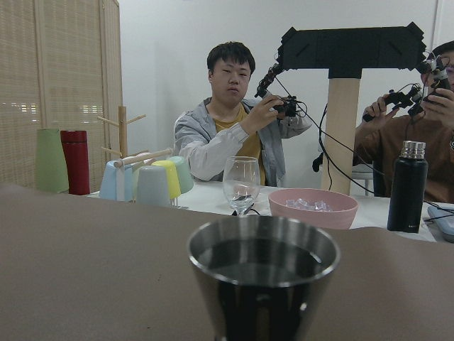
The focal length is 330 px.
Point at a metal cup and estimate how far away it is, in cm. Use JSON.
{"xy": [262, 268], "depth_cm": 24.0}
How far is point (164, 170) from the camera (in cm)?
72.5
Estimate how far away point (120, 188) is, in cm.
72.0
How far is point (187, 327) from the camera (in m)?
0.290
